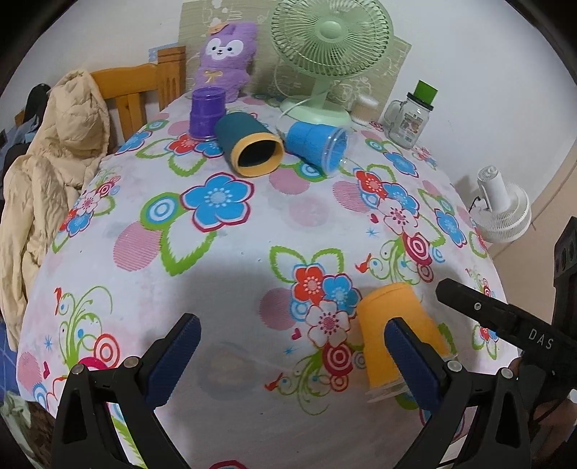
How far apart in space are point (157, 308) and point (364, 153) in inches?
16.21

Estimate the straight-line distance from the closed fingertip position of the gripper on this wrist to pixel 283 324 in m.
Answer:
0.05

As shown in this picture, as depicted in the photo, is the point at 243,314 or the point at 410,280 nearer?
the point at 243,314

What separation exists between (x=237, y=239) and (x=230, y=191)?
71 millimetres

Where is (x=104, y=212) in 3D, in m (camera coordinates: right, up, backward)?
(-0.228, 0.048, -0.196)

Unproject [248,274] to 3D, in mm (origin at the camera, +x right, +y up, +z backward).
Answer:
(-38, -20, -197)

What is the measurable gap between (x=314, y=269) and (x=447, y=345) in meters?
0.18

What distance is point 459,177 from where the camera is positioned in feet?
2.18

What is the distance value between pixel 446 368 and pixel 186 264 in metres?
0.20

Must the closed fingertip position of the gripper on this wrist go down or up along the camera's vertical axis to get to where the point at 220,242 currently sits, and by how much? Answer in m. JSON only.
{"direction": "up", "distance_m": 0.044}

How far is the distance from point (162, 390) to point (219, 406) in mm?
90

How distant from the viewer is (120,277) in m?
0.16

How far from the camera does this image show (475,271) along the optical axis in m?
0.27

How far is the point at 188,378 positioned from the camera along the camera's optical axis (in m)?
0.14

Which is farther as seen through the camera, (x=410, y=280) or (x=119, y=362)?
(x=410, y=280)

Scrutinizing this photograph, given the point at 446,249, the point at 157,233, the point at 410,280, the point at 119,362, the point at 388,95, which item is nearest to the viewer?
the point at 119,362

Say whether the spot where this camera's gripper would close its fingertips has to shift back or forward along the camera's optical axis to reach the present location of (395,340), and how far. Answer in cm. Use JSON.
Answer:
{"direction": "back", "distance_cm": 3.5}

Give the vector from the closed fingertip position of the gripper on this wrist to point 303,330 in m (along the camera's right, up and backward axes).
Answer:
(0.011, -0.031, -0.047)

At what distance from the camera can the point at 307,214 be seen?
253 mm

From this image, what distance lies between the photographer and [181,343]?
86 millimetres

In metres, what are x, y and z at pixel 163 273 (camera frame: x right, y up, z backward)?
(-0.116, -0.019, -0.178)

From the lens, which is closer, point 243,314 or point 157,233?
point 243,314

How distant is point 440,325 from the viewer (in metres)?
0.20

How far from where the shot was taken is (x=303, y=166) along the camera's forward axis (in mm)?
306

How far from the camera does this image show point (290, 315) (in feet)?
0.60

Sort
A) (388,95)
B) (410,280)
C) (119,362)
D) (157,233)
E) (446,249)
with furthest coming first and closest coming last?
(388,95)
(446,249)
(410,280)
(157,233)
(119,362)

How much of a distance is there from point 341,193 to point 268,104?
1.116 ft
